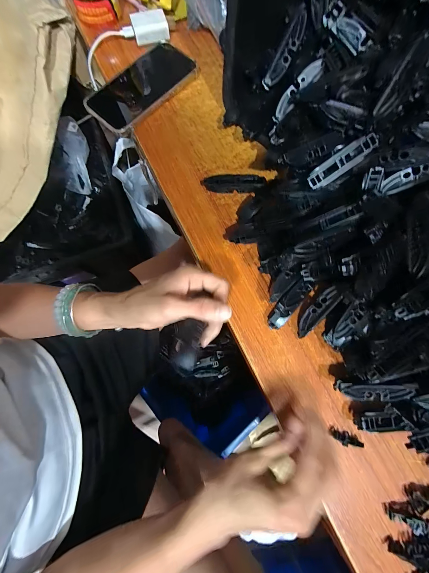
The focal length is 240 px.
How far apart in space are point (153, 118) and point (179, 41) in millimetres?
162

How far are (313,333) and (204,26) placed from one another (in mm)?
502

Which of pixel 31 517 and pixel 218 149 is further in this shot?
pixel 218 149

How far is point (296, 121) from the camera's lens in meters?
0.278

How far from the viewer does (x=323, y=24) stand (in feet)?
0.879

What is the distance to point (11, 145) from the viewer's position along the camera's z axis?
1.893ft

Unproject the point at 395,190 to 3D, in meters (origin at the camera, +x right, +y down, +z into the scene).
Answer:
(0.189, -0.101, 0.252)

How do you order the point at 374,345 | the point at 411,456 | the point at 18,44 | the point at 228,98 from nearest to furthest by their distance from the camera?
the point at 374,345
the point at 411,456
the point at 228,98
the point at 18,44

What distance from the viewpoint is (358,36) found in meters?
0.255

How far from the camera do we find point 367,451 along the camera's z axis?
25.8 centimetres

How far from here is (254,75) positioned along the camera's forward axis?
11.96 inches

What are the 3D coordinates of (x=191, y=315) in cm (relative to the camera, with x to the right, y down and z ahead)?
(-2.0, 2.5, 21.2)

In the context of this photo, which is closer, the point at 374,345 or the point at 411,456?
the point at 374,345

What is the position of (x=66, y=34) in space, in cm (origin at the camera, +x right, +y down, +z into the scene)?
(-29.3, -49.8, 47.7)

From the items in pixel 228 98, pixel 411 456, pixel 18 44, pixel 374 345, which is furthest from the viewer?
pixel 18 44

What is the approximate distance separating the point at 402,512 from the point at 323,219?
1.007ft

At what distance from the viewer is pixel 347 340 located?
25.8 cm

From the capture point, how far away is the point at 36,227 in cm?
66.2

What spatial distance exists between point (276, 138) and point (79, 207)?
2.045ft

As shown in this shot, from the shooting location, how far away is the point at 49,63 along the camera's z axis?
0.487 m

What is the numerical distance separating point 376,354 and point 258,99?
1.093ft

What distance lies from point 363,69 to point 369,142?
7.2cm

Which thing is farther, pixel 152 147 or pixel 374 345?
pixel 152 147
